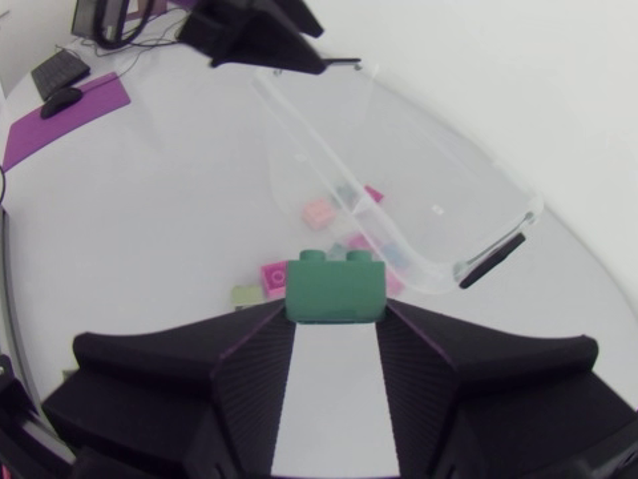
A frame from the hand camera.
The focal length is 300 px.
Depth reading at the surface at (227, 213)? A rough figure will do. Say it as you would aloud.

Thirty-nine centimetres

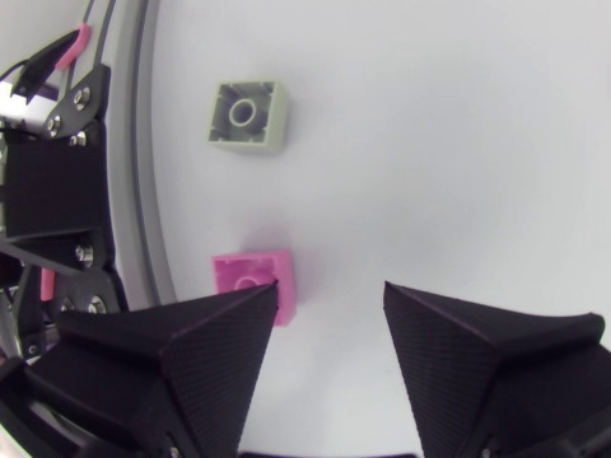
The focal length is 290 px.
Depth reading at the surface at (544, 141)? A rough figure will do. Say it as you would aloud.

Ten centimetres

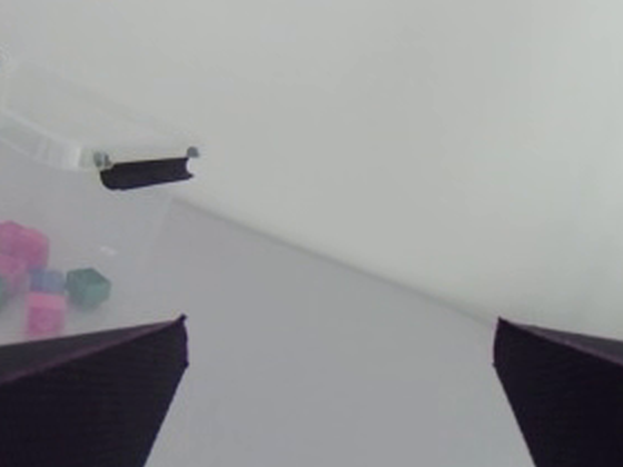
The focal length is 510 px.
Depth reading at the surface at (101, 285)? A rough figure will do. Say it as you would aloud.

Thirty-eight centimetres

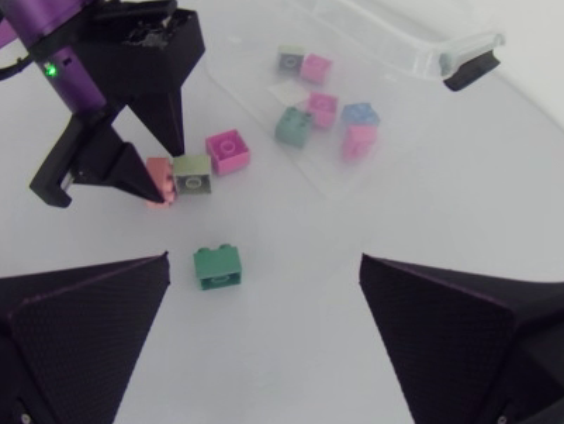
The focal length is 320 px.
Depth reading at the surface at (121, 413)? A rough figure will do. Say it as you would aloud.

Eighteen centimetres

